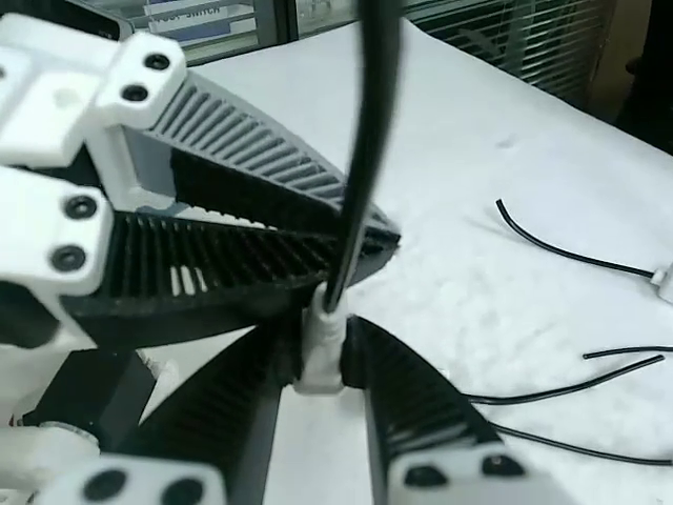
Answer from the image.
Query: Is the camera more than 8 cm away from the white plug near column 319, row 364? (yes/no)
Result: yes
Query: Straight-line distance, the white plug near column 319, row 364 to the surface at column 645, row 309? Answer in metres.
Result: 0.312 m
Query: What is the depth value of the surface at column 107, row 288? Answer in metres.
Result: 0.095 m
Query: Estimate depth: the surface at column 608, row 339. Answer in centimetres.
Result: 32.4 cm
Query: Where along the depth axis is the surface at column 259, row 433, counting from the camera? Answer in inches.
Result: 3.7 in
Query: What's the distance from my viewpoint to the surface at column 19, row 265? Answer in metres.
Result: 0.086 m
